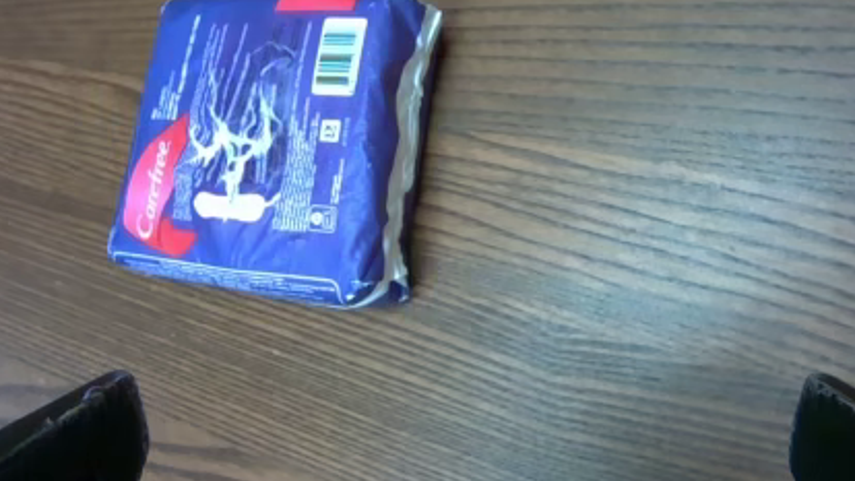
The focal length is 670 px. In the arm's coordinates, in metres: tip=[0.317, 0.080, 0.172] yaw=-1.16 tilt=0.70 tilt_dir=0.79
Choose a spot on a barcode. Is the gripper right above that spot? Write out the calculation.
Barcode: pixel (343, 29)
Going straight down, the gripper lands at: (602, 347)
Error right in the picture ≈ -0.091 m
Error up in the picture ≈ 0.122 m
Picture right, in the arm's axes = (cos(yaw), sin(yaw)) = (cos(-1.16), sin(-1.16)) = (0.399, -0.917)
Picture up, in the arm's axes = (-sin(yaw), cos(yaw)) = (0.917, 0.399)
Move = error right · picture right + error up · picture up = -0.091 · (0.399, -0.917) + 0.122 · (0.917, 0.399) = (0.076, 0.132) m
Goal = tip + move = (0.317, 0.080) + (0.076, 0.132) = (0.393, 0.212) m
Distance to move = √(0.076² + 0.132²) = 0.152 m
Lined up (within 0.02 m)? 0.152 ≥ 0.02, so no
